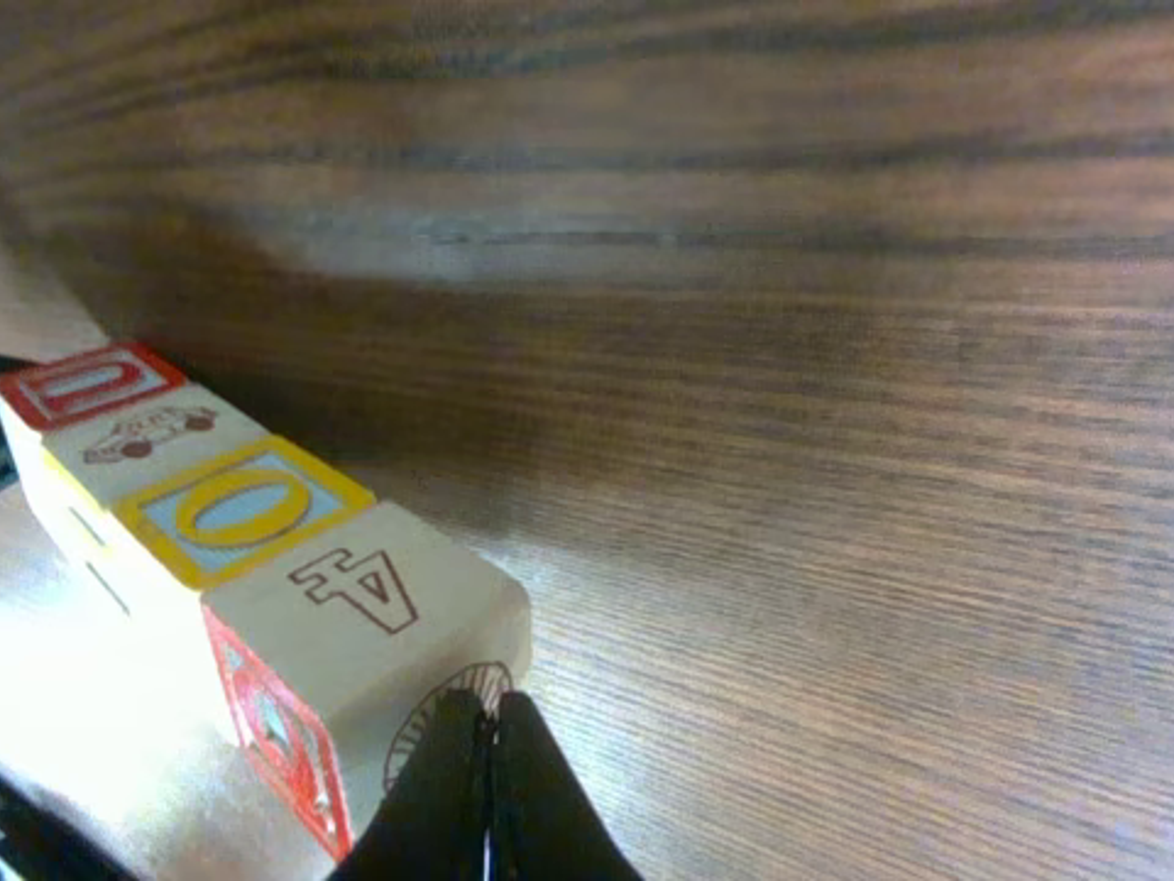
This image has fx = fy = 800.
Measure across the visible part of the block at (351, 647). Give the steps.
Physical size ≈ 3.9 cm
Opposite edges: (249, 751), (454, 544)
Size in the image = √((454 − 249)² + (751 − 544)²) = 291 px
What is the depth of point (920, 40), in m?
0.072
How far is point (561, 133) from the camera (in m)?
0.097
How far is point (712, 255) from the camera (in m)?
0.092
